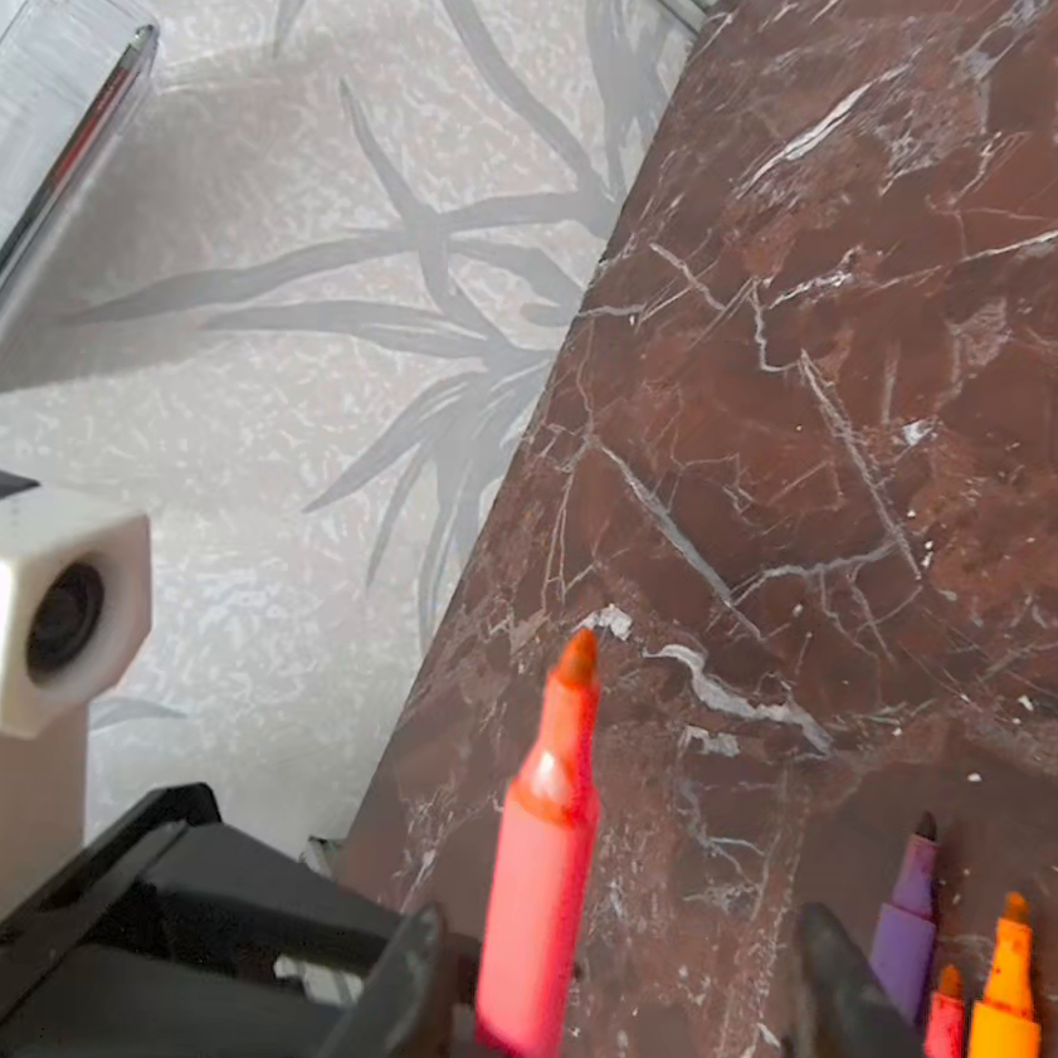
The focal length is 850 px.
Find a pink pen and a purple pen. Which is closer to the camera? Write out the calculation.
Pink pen: pixel (551, 803), depth ≈ 12.8 cm
Purple pen: pixel (903, 934), depth ≈ 23.6 cm
Comparison: 12.8 < 23.6
Answer: pink pen
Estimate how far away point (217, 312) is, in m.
0.608
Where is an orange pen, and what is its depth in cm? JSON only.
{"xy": [1004, 1043], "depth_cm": 20.5}
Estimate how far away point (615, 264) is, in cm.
64.4
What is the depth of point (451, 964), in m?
0.090
